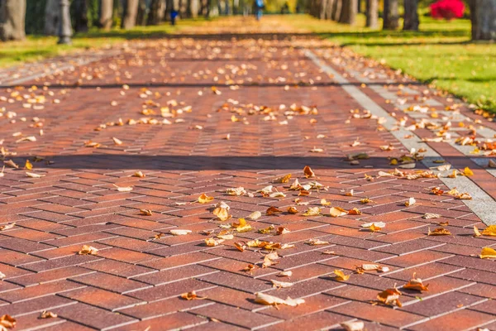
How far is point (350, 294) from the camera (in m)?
3.994
